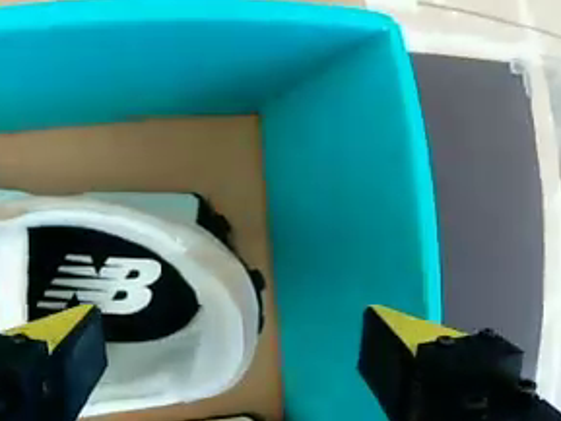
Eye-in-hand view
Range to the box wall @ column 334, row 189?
17.5 cm
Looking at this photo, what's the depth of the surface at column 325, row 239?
18.8 cm
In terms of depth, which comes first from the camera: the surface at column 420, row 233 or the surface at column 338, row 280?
The surface at column 420, row 233
